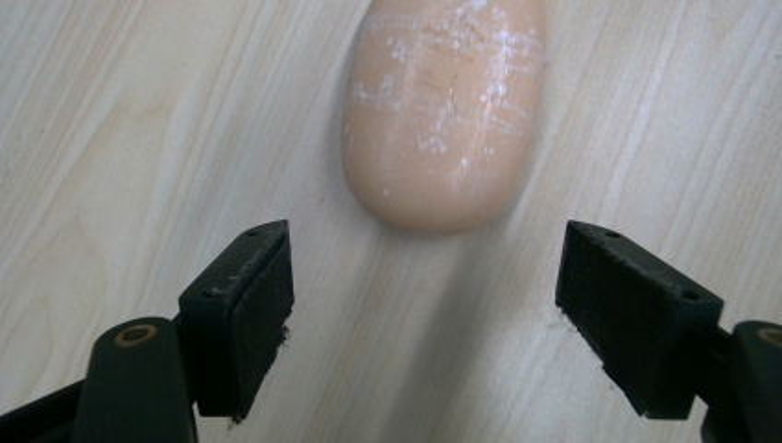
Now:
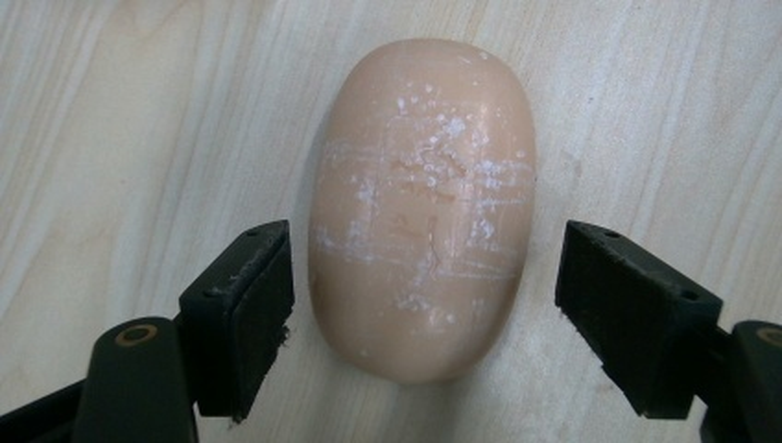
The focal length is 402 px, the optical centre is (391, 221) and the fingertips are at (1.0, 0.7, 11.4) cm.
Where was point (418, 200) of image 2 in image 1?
[443, 60]
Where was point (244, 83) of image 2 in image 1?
out of view
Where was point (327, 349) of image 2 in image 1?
[350, 209]
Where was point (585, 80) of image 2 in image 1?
out of view
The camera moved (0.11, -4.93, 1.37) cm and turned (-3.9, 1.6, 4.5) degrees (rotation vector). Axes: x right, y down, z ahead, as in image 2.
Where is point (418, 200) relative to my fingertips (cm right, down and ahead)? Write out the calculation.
In image 1: (443, 60)
Lens distortion: small
Without the rotation = (443, 60) rotated by (3.9, -1.6, -4.5) degrees = (419, 25)
Parallax in y = 25 − 200 = -175 px
Pixels from centre = 25 − 221 = -196 px
Depth = (focal length × move down − pixels from centre × move ahead) / parallax = (402 × (-4.93) − (-196) × 1.37) / (-175) = (-1981.86 − (-268.52)) / (-175) = -1713.34 / (-175) = 9.8 cm
Right of the camera = (x − centre x) × depth / focal length = (418 − 391) × 9.8 / 402 = 0.7 cm
Down from the camera = (y − centre y) × depth / focal length = (200 − 221) × 9.8 / 402 = -0.5 cm
Offset = (right, down, depth) − fingertips = (0.7, -0.5, 9.8) − (1.0, 0.7, 11.4) = (-0.3, -1.2, -1.6) cm
Would the fingertips close on that exact spot? maybe
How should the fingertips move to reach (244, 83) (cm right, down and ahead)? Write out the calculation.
In image 1: out of view, so can't triangulate
Depth by eye ≈ 12.6 cm
Right of the camera = (x − centre x) × depth / focal length = (244 − 391) × 12.6 / 402 = -4.6 cm
Down from the camera = (y − centre y) × depth / focal length = (83 − 221) × 12.6 / 402 = -4.3 cm
Offset = (right, down, depth) − fingertips = (-4.6, -4.3, 12.6) − (1.0, 0.7, 11.4) = (-5.6, -5.0, 1.2) cm
Would the fingertips close on that exact spot? no
